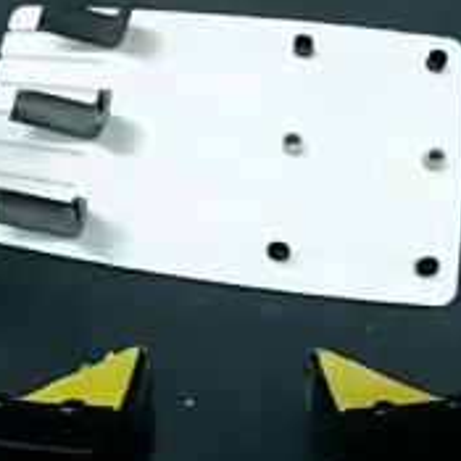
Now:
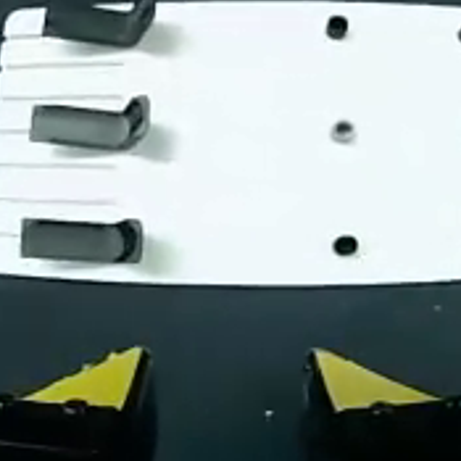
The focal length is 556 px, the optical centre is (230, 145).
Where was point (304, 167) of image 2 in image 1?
[253, 172]
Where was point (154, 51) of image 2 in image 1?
[132, 53]
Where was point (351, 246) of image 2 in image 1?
[284, 252]
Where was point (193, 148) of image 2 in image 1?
[155, 144]
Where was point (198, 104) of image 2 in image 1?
[167, 104]
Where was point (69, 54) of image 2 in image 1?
[59, 48]
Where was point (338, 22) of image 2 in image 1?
[304, 40]
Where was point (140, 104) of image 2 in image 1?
[105, 97]
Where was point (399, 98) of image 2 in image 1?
[355, 118]
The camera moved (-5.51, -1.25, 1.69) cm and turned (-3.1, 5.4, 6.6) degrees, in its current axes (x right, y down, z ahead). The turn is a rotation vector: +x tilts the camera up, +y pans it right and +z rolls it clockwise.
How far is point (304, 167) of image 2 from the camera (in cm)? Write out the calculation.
In image 1: (253, 172)
Lens distortion: small
Without the rotation = (253, 172) rotated by (3.1, -5.4, -6.6) degrees = (202, 142)
Shift in x = 202 − 304 = -102 px
Pixels from centre = 202 − 230 = -28 px
Depth = (focal length × move right − pixels from centre × move ahead) ÷ shift = (556 × (-5.51) − (-28) × 1.69) ÷ (-102) = (-3063.56 − (-47.32)) ÷ (-102) = -3016.24 ÷ (-102) = 29.6 cm
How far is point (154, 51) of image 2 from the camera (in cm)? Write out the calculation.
In image 1: (132, 53)
Lens distortion: small
Without the rotation = (132, 53) rotated by (3.1, -5.4, -6.6) degrees = (64, 35)
Shift in x = 64 − 154 = -90 px
Pixels from centre = 64 − 230 = -166 px
Depth = (focal length × move right − pixels from centre × move ahead) ÷ shift = (556 × (-5.51) − (-166) × 1.69) ÷ (-90) = (-3063.56 − (-280.54)) ÷ (-90) = -2783.02 ÷ (-90) = 30.9 cm
